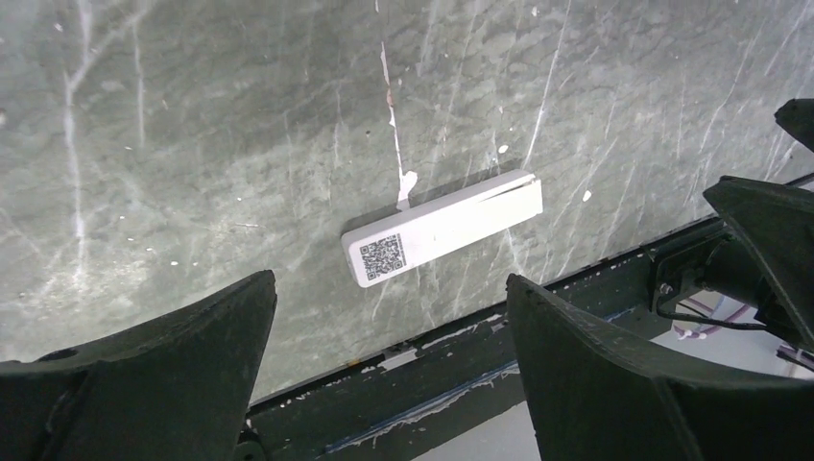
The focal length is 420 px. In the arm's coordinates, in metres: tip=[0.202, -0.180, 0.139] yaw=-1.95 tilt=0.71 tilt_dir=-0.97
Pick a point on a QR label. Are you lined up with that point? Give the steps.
QR label: at (382, 254)
Going straight down, the gripper lands at: (306, 201)
Gap right in the picture ≈ 0.043 m
Gap up in the picture ≈ -0.035 m
Picture right, in the arm's axes = (cos(yaw), sin(yaw)) = (cos(-1.95), sin(-1.95)) = (-0.370, -0.929)
Picture up, in the arm's axes = (-sin(yaw), cos(yaw)) = (0.929, -0.370)
Move = gap right · picture right + gap up · picture up = 0.043 · (-0.370, -0.929) + (-0.035) · (0.929, -0.370) = (-0.048, -0.027) m
Target = tip + move = (0.202, -0.180) + (-0.048, -0.027) = (0.154, -0.207) m
Length of the move = √((-0.048)² + (-0.027)²) = 0.055 m
Lined up (within 0.02 m)? 0.055 ≥ 0.02, so no
